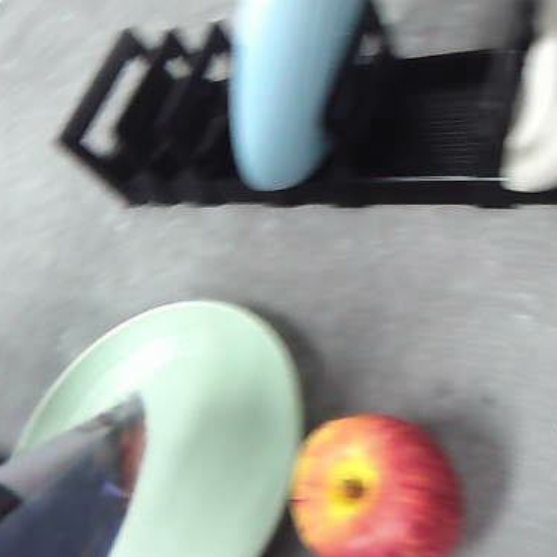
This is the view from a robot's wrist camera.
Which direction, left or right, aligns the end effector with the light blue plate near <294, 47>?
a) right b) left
b)
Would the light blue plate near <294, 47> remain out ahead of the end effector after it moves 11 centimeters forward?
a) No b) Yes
b)
